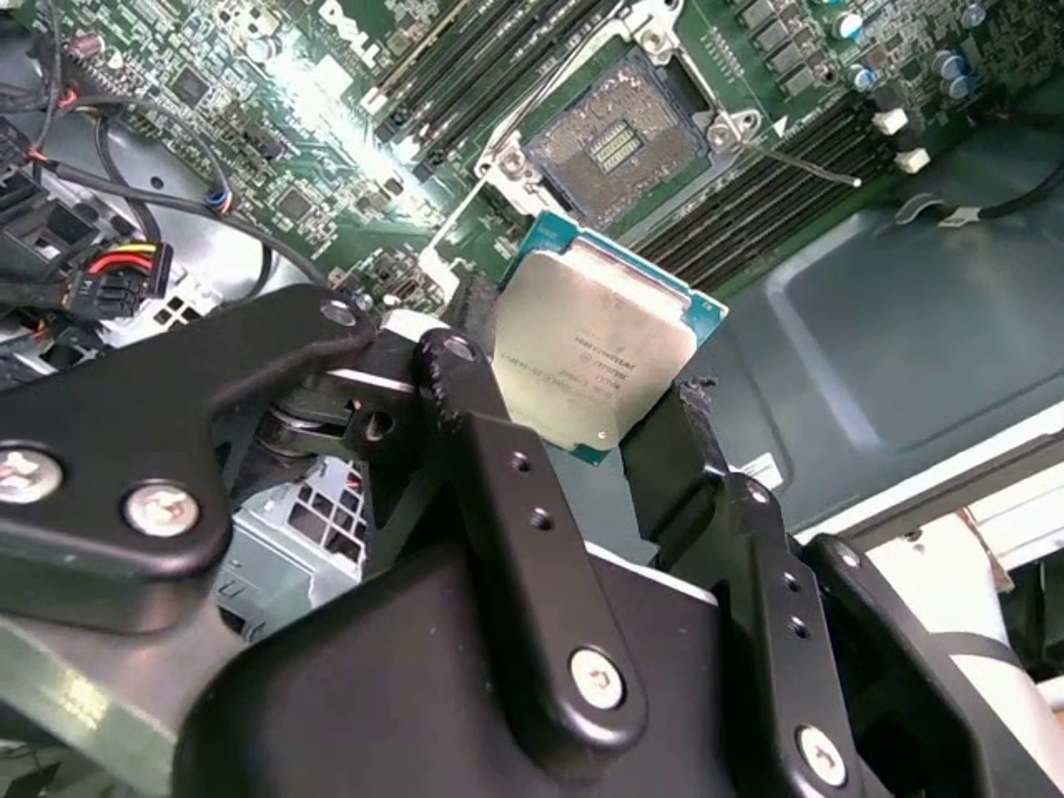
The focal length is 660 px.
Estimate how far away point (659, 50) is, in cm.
24.4
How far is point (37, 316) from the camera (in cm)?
23.8
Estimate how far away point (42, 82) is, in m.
0.254
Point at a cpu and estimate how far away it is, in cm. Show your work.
Pixel: (599, 354)
Opposite edges: (499, 295), (665, 390)
Size in pixels = √((665 - 499)² + (390 - 295)²) = 191 px
Actual size ≈ 4.3 cm
Distance = focal length · actual size / size in pixels = 660 · 4.3 / 191 = 14.9 cm
